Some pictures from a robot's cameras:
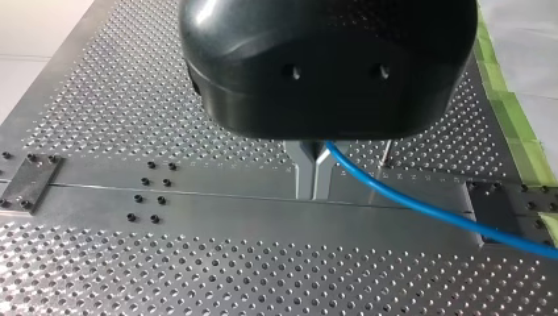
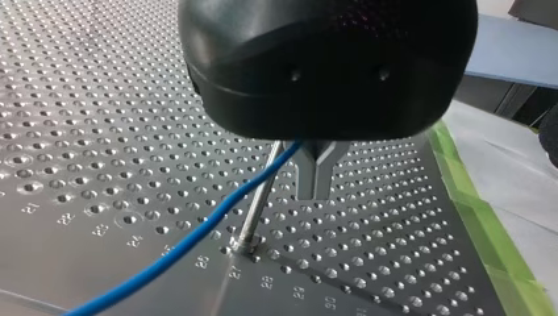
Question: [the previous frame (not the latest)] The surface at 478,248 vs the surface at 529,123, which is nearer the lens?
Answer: surface at 478,248

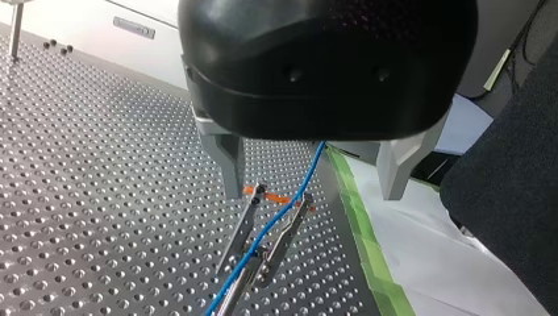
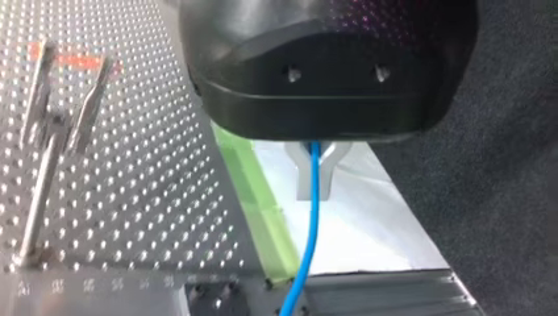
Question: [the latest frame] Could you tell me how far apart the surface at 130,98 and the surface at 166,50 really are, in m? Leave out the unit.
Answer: 0.158

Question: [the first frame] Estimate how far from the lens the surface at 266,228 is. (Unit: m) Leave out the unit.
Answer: 0.513

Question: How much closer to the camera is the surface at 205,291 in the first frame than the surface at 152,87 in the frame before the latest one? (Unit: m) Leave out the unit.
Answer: 0.292

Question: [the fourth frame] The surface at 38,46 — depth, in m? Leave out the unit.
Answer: 0.452

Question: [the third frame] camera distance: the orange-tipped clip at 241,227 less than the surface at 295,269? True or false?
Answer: True

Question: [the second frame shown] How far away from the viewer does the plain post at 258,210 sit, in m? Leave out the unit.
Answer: 0.239

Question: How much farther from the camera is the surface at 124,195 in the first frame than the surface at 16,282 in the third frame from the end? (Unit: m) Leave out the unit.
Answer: 0.355

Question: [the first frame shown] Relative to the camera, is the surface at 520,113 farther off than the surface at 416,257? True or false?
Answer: True

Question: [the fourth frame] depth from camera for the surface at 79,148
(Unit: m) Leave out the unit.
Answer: 0.226

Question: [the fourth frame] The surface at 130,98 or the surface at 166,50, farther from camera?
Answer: surface at 166,50

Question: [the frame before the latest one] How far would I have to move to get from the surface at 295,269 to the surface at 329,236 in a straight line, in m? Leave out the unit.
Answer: 0.101

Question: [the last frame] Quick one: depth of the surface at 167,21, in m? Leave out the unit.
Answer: 0.669

